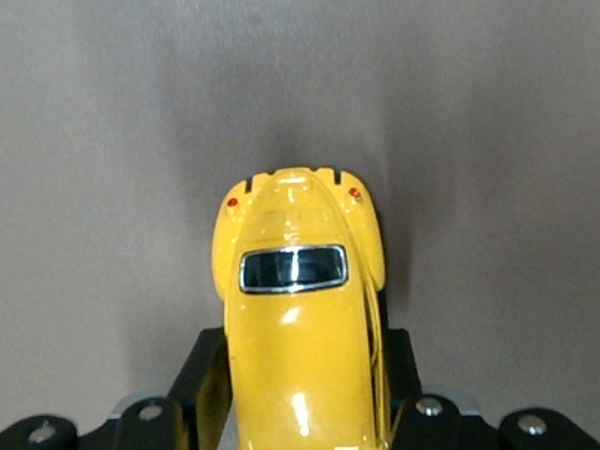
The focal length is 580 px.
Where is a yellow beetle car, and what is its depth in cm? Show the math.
Pixel: (299, 269)
Opposite edges: (227, 337), (383, 331)
Apparent size = √((383 − 227)² + (337 − 331)²) = 156 px
Real size ≈ 4.0 cm
Distance from the camera = focal length × real size / apparent size = 580 × 4.0 / 156 = 14.9 cm
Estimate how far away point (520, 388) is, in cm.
18.3
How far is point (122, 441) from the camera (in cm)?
10.5
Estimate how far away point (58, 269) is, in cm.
17.4
